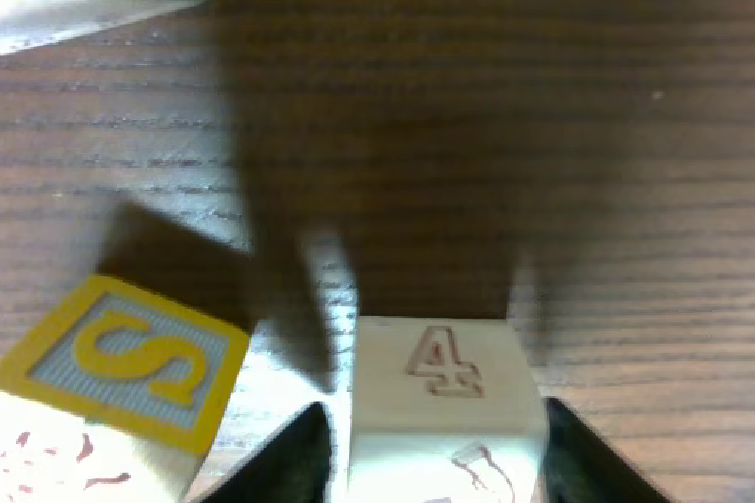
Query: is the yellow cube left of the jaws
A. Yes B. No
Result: A
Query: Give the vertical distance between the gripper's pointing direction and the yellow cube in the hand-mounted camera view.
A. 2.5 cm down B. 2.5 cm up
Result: B
